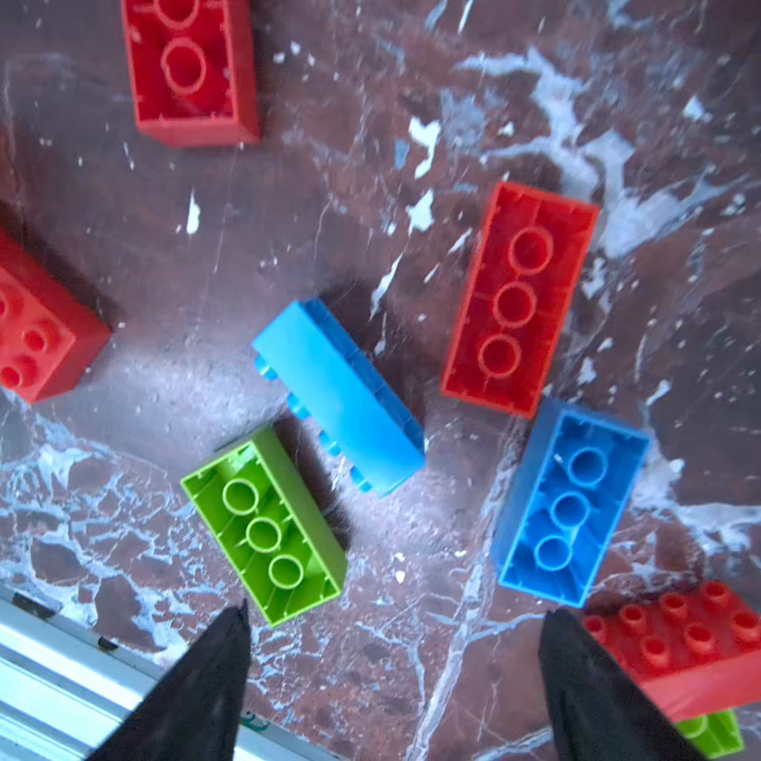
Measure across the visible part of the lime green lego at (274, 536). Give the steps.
Real size ≈ 6.5 cm
Opposite edges: (223, 452), (316, 605)
Size in the image = √((316 - 223)² + (605 - 452)²) = 179 px
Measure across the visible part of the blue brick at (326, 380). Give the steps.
Real size ≈ 6.3 cm
Opposite edges: (275, 319), (407, 477)
Size in the image = √((407 - 275)² + (477 - 319)²) = 206 px
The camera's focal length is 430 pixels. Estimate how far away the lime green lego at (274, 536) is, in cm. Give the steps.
Distance = focal length · real size / size in the image = 430 · 6.5 / 179 = 15.6 cm
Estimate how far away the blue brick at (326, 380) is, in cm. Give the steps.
Distance = focal length · real size / size in the image = 430 · 6.3 / 206 = 13.2 cm
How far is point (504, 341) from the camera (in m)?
0.142
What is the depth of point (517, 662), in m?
0.189
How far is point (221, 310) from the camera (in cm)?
16.4
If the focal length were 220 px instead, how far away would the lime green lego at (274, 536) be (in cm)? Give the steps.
Distance = focal length · real size / size in the image = 220 · 6.5 / 179 = 8.0 cm
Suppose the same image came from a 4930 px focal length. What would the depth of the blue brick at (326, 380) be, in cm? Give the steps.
Distance = focal length · real size / size in the image = 4930 · 6.3 / 206 = 150.8 cm
